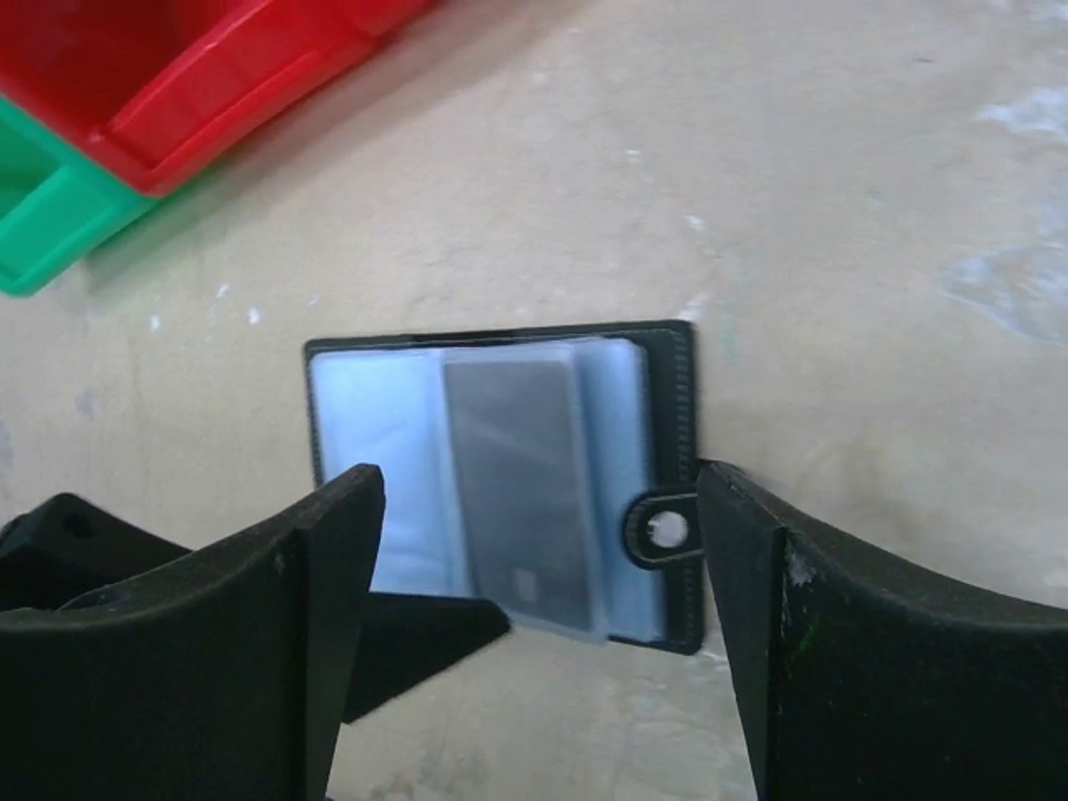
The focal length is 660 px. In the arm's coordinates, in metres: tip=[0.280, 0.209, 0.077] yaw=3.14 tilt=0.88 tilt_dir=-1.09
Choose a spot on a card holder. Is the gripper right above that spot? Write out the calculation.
Card holder: at (658, 349)
Spot straight below the gripper: (628, 441)
Offset right in the picture ≈ 0.007 m
Offset up in the picture ≈ 0.027 m
Picture right, in the arm's axes = (cos(yaw), sin(yaw)) = (cos(3.14), sin(3.14)) = (-1.000, 0.002)
Picture up, in the arm's axes = (-sin(yaw), cos(yaw)) = (-0.002, -1.000)
Move = offset right · picture right + offset up · picture up = 0.007 · (-1.000, 0.002) + 0.027 · (-0.002, -1.000) = (-0.007, -0.027) m
Target = tip + move = (0.280, 0.209) + (-0.007, -0.027) = (0.273, 0.182) m
Distance to move = √((-0.007)² + (-0.027)²) = 0.028 m
Lined up (within 0.02 m)? 0.028 ≥ 0.02, so no
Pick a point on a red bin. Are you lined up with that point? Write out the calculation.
Red bin: at (172, 75)
Spot straight below the gripper: (628, 441)
Offset right in the picture ≈ -0.136 m
Offset up in the picture ≈ 0.114 m
Picture right, in the arm's axes = (cos(yaw), sin(yaw)) = (cos(3.14), sin(3.14)) = (-1.000, 0.002)
Picture up, in the arm's axes = (-sin(yaw), cos(yaw)) = (-0.002, -1.000)
Move = offset right · picture right + offset up · picture up = -0.136 · (-1.000, 0.002) + 0.114 · (-0.002, -1.000) = (0.136, -0.114) m
Target = tip + move = (0.280, 0.209) + (0.136, -0.114) = (0.416, 0.095) m
Distance to move = √(0.136² + (-0.114)²) = 0.177 m
Lined up (within 0.02 m)? 0.177 ≥ 0.02, so no
